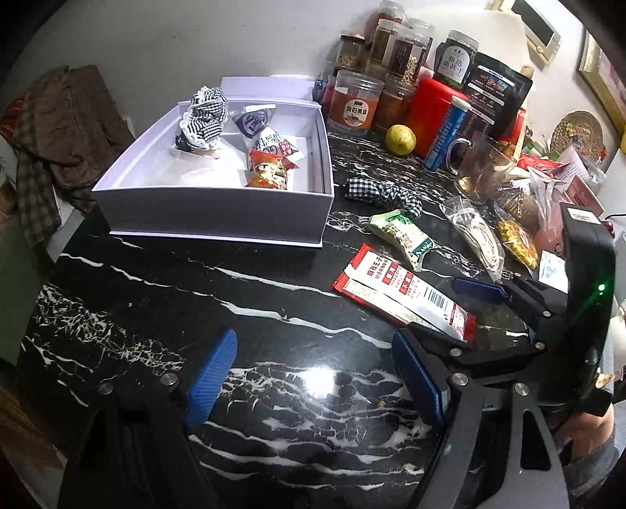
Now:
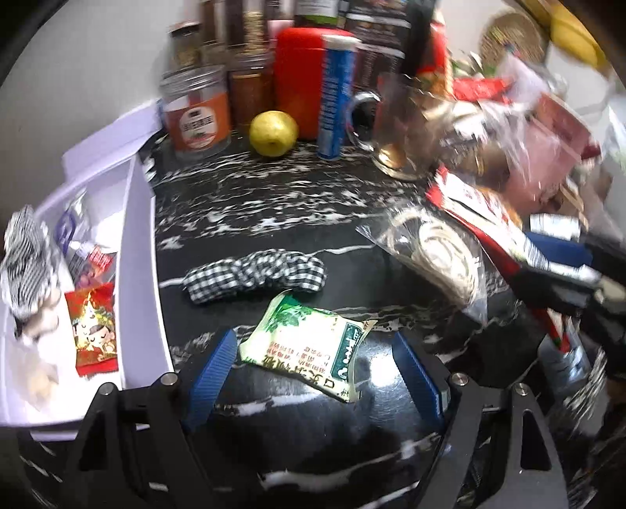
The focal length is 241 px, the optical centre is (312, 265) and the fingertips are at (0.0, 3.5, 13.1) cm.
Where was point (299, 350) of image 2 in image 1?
[402, 232]
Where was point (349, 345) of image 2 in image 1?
[425, 245]
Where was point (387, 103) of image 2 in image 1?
[474, 151]
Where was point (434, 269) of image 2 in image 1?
[474, 241]
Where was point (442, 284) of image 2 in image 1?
[477, 251]
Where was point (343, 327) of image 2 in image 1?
[425, 238]
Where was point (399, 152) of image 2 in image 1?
[472, 183]
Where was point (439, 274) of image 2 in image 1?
[477, 245]
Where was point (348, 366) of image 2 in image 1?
[421, 253]
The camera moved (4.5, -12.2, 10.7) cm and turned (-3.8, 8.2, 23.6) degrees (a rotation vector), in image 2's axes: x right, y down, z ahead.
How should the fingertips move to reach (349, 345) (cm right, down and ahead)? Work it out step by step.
Match in image 1: (425, 245)
Lens distortion: too large to triangulate
Depth ~ 13.0 cm
Right of the camera ~ 2.1 cm
Down from the camera ~ 4.6 cm
From the fingertips = (right, down, depth) - fingertips = (2.1, 4.6, 13.0) - (0.0, 3.5, 13.1) = (2.1, 1.1, -0.1) cm
Between the fingers? maybe
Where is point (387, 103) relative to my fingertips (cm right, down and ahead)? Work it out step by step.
Match in image 1: (474, 151)
Lens distortion: too large to triangulate
Depth ~ 18.5 cm
Right of the camera ~ 7.3 cm
Down from the camera ~ -15.6 cm
From the fingertips = (right, down, depth) - fingertips = (7.3, -15.6, 18.5) - (0.0, 3.5, 13.1) = (7.3, -19.1, 5.4) cm
Between the fingers? no
